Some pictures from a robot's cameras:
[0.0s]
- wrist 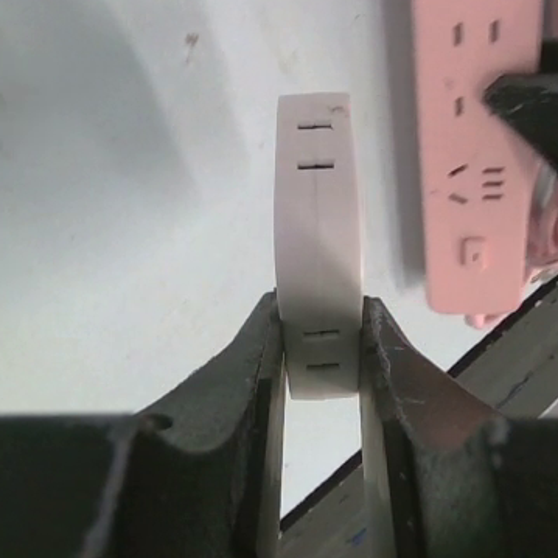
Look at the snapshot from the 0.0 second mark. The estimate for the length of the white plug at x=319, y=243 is 6.5 cm.
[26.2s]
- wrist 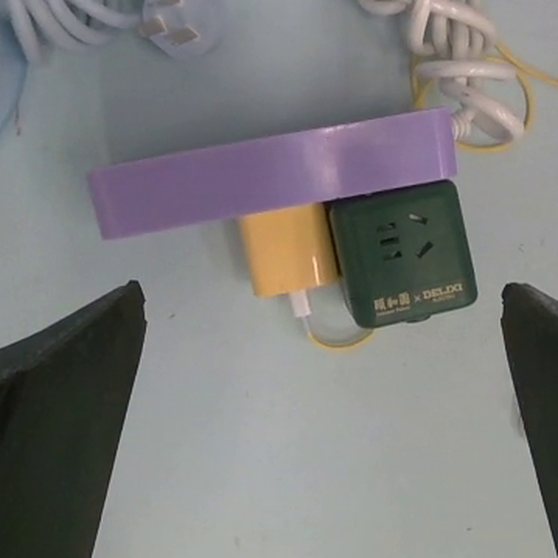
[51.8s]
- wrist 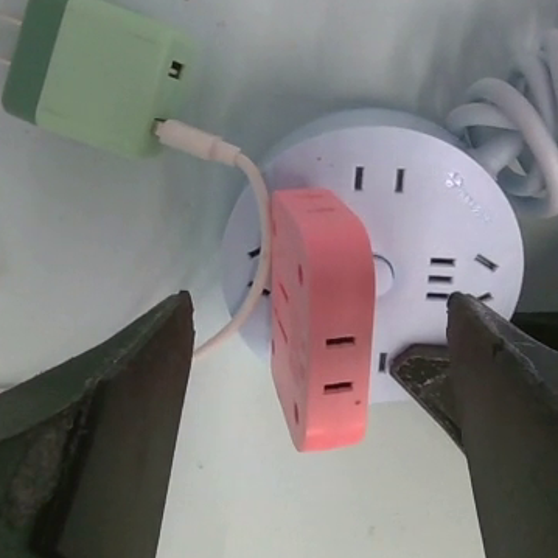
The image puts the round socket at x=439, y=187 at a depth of 18.4 cm.
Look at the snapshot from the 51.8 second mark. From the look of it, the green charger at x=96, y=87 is 16.7 cm from the camera.
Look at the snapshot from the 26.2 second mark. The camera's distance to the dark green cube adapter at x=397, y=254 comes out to 26.4 cm.
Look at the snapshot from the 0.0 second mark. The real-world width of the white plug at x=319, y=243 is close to 1.5 cm.
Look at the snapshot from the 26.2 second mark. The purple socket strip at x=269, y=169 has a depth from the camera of 25.6 cm.
